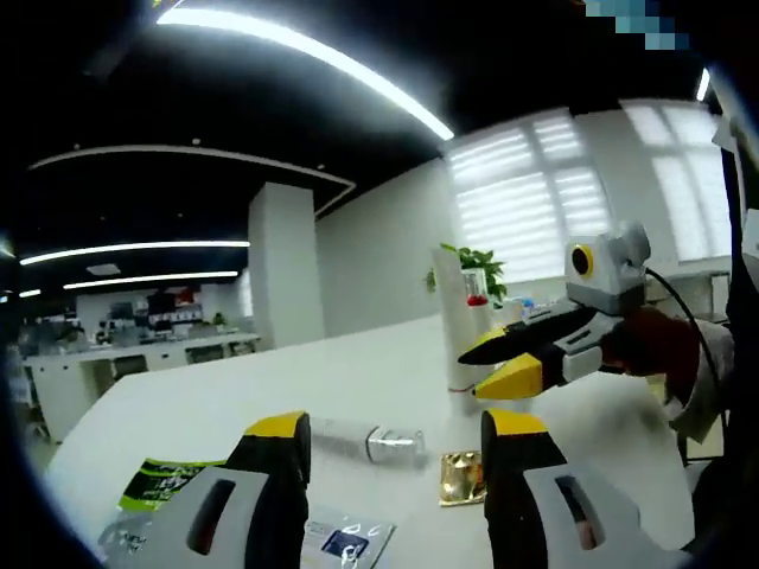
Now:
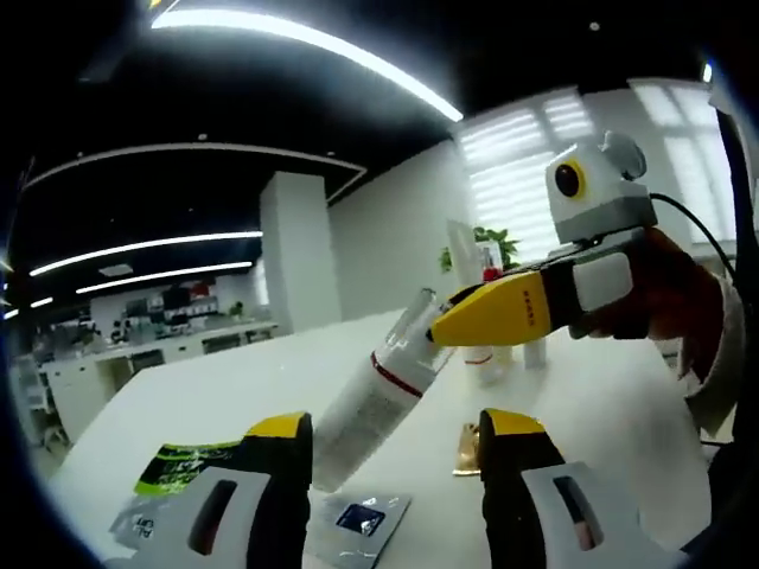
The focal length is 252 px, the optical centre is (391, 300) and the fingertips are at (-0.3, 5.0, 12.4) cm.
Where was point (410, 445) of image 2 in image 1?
[394, 473]
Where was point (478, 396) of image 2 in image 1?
[461, 423]
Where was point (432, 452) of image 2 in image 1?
[415, 482]
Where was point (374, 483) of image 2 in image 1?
[357, 512]
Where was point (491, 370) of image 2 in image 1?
[474, 398]
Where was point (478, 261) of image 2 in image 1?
[463, 289]
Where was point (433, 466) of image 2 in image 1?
[416, 496]
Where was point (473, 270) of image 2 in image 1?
[458, 299]
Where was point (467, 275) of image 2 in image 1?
[452, 303]
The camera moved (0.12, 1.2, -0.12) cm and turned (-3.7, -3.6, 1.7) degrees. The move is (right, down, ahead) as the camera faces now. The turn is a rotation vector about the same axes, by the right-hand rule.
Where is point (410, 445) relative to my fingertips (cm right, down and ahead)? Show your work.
In image 1: (394, 473)
Lens distortion: too large to triangulate
Estimated depth ≈ 17.8 cm
Right of the camera ≈ 1.6 cm
Down from the camera ≈ 11.6 cm
Offset = (right, down, depth) - fingertips = (1.6, 11.6, 17.8) - (-0.3, 5.0, 12.4) = (1.9, 6.6, 5.4) cm
Between the fingers? no
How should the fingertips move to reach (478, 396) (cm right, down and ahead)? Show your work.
In image 1: (461, 423)
Lens distortion: too large to triangulate
Estimated depth ≈ 24.1 cm
Right of the camera ≈ 9.2 cm
Down from the camera ≈ 10.1 cm
Offset = (right, down, depth) - fingertips = (9.2, 10.1, 24.1) - (-0.3, 5.0, 12.4) = (9.5, 5.1, 11.7) cm
Between the fingers? no
